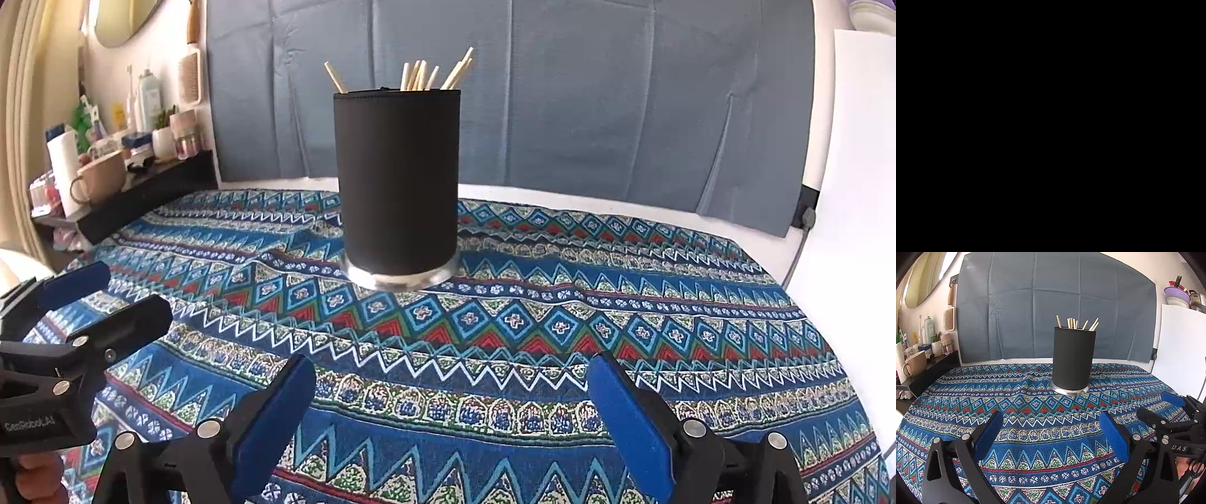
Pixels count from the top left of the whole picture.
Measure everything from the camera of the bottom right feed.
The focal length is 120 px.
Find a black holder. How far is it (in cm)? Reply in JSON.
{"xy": [1073, 357], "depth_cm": 27.0}
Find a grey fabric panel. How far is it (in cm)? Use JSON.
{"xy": [1051, 300], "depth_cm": 42.6}
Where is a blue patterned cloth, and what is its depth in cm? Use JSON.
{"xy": [1031, 407], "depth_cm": 25.7}
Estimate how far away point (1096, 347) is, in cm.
54.9
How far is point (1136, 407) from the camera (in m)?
0.254
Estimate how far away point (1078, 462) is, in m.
0.144
